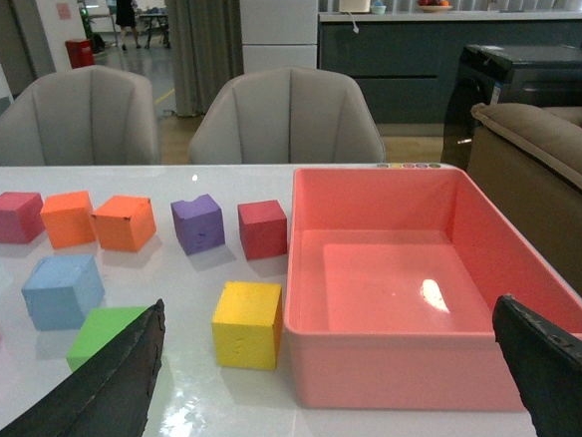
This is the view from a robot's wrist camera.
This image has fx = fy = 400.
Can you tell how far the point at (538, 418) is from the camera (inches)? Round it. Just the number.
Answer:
3
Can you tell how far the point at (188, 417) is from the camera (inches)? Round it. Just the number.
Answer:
14
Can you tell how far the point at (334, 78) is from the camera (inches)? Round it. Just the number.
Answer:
40
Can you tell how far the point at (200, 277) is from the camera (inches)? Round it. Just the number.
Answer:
21
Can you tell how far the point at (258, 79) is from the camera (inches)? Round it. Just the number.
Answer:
40
